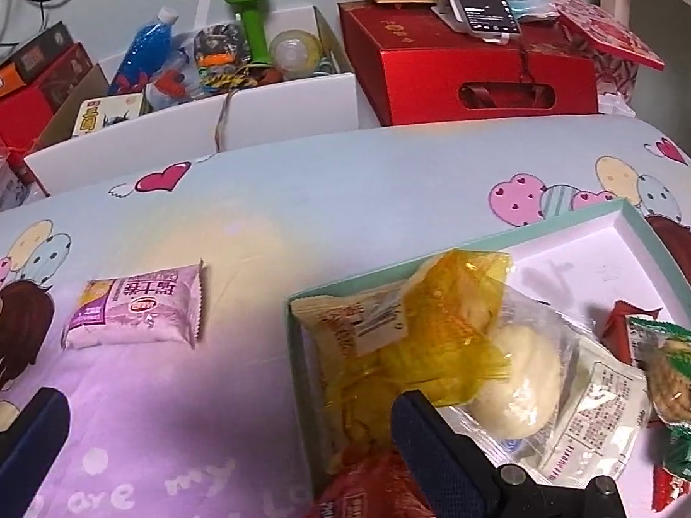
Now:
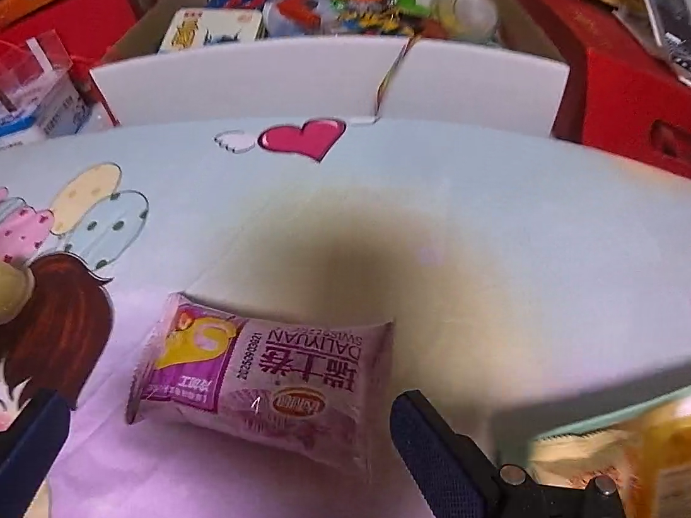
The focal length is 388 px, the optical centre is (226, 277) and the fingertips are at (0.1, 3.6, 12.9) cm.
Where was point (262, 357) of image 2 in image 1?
[125, 288]
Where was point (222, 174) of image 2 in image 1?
[113, 212]
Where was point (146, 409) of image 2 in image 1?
[70, 335]
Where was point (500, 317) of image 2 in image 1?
[284, 250]
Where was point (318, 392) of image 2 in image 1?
[152, 297]
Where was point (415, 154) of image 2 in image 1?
[233, 171]
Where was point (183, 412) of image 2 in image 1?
[90, 331]
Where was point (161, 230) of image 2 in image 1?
[79, 252]
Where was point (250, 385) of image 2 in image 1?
[119, 302]
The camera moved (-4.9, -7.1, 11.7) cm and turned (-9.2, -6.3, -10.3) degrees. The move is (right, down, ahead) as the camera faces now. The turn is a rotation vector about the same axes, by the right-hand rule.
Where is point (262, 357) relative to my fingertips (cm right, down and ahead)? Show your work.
Same point in image 1: (125, 288)
Lens distortion: small
Corrected for the turn = (125, 288) rotated by (9.2, 6.3, 10.3) degrees = (174, 212)
Shift in y = 212 - 357 = -145 px
Pixels from centre = 212 - 277 = -65 px
Depth = (focal length * move down - pixels from centre * move ahead) / shift = (388 * (-7.1) - (-65) * 11.7) / (-145) = (-2754.8 - (-760.5)) / (-145) = -1994.3 / (-145) = 13.8 cm
Right of the camera = (x - centre x) * depth / focal length = (262 - 226) * 13.8 / 388 = 1.3 cm
Down from the camera = (y - centre y) * depth / focal length = (357 - 277) * 13.8 / 388 = 2.8 cm
From the fingertips = (right, down, depth) - fingertips = (1.3, 2.8, 13.8) - (0.1, 3.6, 12.9) = (1.2, -0.8, 0.9) cm
Between the fingers? maybe
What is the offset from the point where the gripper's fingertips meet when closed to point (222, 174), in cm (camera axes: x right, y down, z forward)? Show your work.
Same point in image 1: (113, 212)
Lens distortion: too large to triangulate
Depth ~ 23.6 cm
Right of the camera = (x - centre x) * depth / focal length = (222 - 226) * 23.6 / 388 = -0.2 cm
Down from the camera = (y - centre y) * depth / focal length = (174 - 277) * 23.6 / 388 = -6.3 cm
From the fingertips = (right, down, depth) - fingertips = (-0.2, -6.3, 23.6) - (0.1, 3.6, 12.9) = (-0.3, -9.9, 10.7) cm
Between the fingers? no
